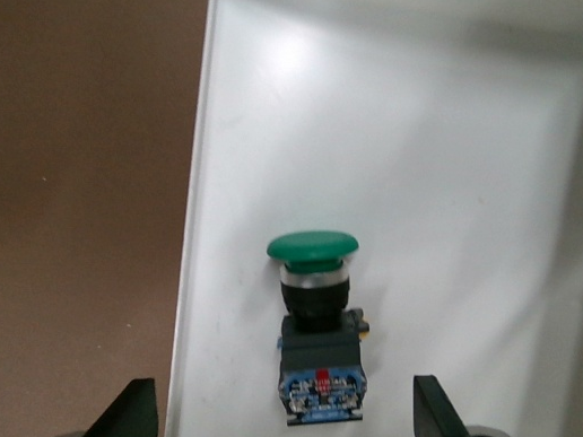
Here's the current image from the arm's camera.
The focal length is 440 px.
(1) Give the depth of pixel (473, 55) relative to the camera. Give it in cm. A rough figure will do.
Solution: 19
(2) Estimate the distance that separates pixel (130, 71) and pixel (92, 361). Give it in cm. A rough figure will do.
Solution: 19
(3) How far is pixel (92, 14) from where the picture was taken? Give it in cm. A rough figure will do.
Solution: 27
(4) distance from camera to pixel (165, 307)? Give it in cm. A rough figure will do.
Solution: 29
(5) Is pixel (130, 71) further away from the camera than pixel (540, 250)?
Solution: yep
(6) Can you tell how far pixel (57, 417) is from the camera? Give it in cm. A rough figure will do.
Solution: 30
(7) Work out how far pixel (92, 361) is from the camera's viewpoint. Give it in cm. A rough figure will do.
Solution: 30
